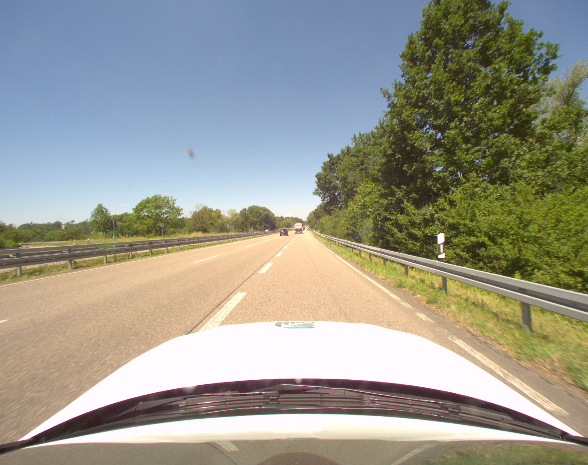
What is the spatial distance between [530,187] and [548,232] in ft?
9.00

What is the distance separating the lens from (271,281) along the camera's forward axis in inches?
295

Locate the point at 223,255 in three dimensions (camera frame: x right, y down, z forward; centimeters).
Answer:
(-462, 144, 1629)

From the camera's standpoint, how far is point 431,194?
39.5 feet

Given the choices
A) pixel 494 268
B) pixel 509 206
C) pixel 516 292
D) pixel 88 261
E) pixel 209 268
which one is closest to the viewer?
pixel 516 292

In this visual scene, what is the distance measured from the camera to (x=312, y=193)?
3820 centimetres

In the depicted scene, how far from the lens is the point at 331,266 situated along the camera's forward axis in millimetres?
10537

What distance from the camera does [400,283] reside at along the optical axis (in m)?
6.49

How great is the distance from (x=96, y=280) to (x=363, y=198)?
16.3 m

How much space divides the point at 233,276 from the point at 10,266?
7848mm

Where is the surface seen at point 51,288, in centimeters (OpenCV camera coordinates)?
(-700, 158, 719)

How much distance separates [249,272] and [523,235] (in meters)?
8.10

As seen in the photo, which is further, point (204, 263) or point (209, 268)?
point (204, 263)

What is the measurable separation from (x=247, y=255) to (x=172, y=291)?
31.8 ft

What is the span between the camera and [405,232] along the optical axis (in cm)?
1013

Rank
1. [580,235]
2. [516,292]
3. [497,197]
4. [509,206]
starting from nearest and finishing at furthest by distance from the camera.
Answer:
[516,292] < [580,235] < [509,206] < [497,197]

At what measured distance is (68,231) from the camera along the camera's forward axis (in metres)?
79.0

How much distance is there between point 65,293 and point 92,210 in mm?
68913

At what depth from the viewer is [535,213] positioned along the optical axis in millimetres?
6029

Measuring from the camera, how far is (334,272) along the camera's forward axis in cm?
902

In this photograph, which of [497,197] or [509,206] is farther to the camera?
[497,197]

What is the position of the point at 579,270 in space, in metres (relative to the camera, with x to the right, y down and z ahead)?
(5.87, 0.76, 5.21)

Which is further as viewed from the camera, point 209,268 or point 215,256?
point 215,256
